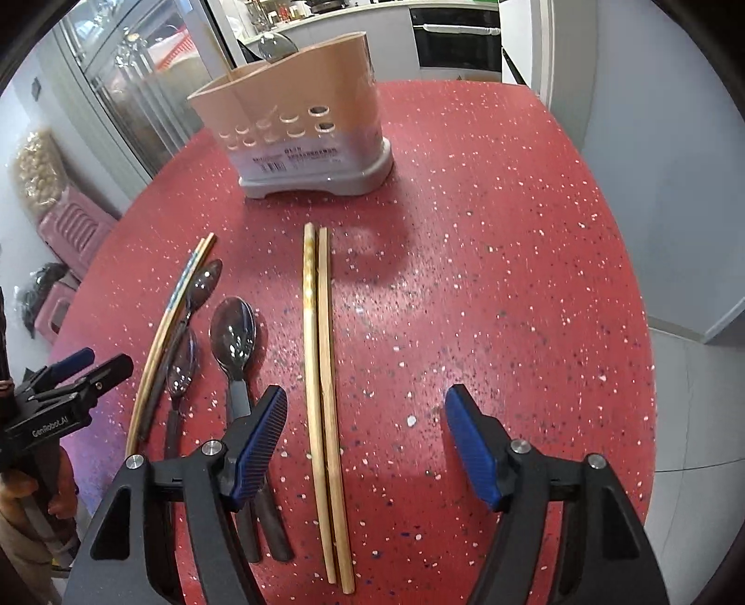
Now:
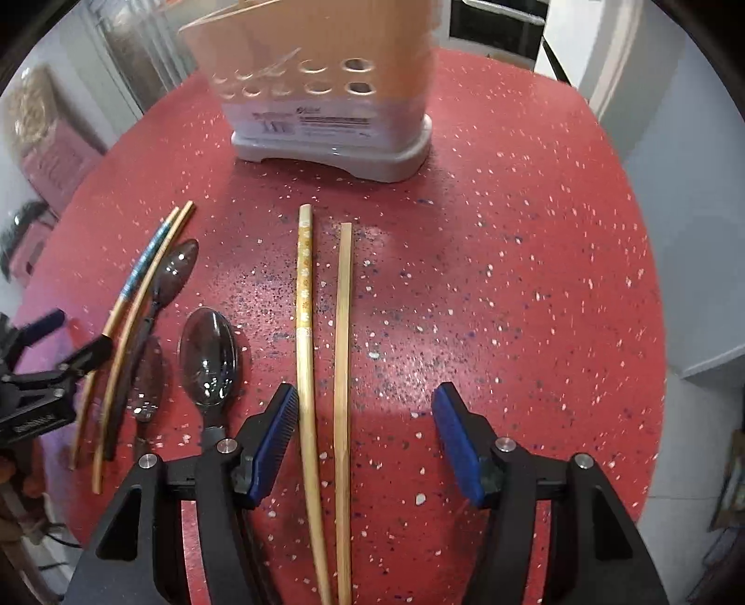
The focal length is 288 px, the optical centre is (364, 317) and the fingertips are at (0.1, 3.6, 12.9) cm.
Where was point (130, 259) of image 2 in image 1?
[164, 283]
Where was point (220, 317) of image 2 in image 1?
[242, 301]
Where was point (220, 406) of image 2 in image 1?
[242, 367]
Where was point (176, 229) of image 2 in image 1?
[202, 254]
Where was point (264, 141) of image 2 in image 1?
[264, 180]
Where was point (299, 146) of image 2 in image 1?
[291, 179]
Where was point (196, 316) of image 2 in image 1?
[224, 304]
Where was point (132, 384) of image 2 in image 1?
[169, 372]
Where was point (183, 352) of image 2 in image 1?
[213, 333]
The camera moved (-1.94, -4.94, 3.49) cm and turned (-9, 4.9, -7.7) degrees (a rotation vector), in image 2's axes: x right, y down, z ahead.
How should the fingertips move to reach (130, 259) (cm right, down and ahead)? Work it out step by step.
In image 1: (164, 283)
Lens distortion: large, but it has little effect on this depth
Corrected for the turn = (164, 283) rotated by (9, -4.9, 7.7) degrees = (126, 200)
Parallax in y = 200 − 259 = -59 px
Pixels from centre = 200 − 317 = -117 px
Depth = (focal length × move down − pixels from centre × move ahead) / parallax = (288 × (-4.94) − (-117) × 3.49) / (-59) = (-1422.72 − (-408.33)) / (-59) = -1014.39 / (-59) = 17.2 cm
Right of the camera ≈ -19.0 cm
Down from the camera ≈ -4.7 cm
From the fingertips = (right, down, depth) − fingertips = (-19.0, -4.7, 17.2) − (0.1, 3.6, 12.9) = (-19.1, -8.3, 4.3) cm
Between the fingers? no
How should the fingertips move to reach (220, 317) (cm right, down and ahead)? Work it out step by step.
In image 1: (242, 301)
Lens distortion: small
Corrected for the turn = (242, 301) rotated by (9, -4.9, 7.7) degrees = (215, 234)
Parallax in y = 234 − 317 = -83 px
Pixels from centre = 234 − 317 = -83 px
Depth = (focal length × move down − pixels from centre × move ahead) / parallax = (288 × (-4.94) − (-83) × 3.49) / (-83) = (-1422.72 − (-289.67)) / (-83) = -1133.05 / (-83) = 13.7 cm
Right of the camera ≈ -7.6 cm
Down from the camera ≈ 0.0 cm
From the fingertips = (right, down, depth) − fingertips = (-7.6, 0.0, 13.7) − (0.1, 3.6, 12.9) = (-7.7, -3.6, 0.8) cm
Between the fingers? no
